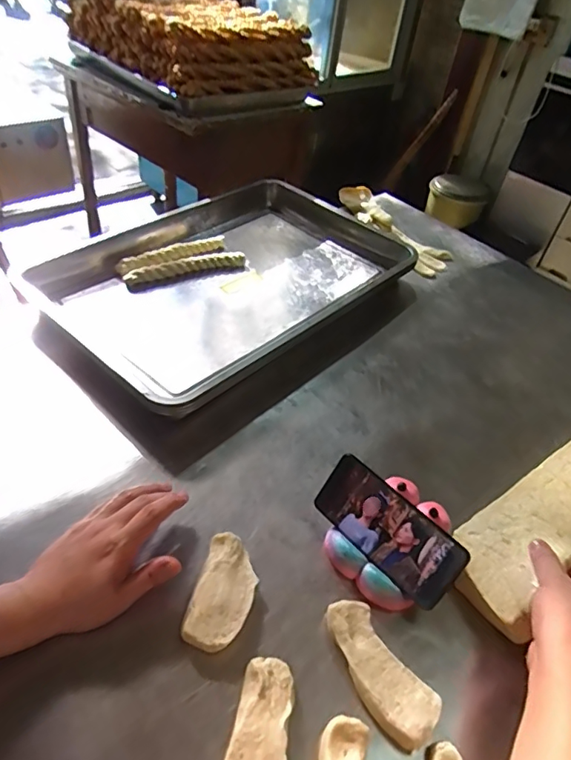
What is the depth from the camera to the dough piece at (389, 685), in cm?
45.8
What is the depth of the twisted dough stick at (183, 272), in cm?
88.8
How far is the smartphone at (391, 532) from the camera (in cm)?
51.6
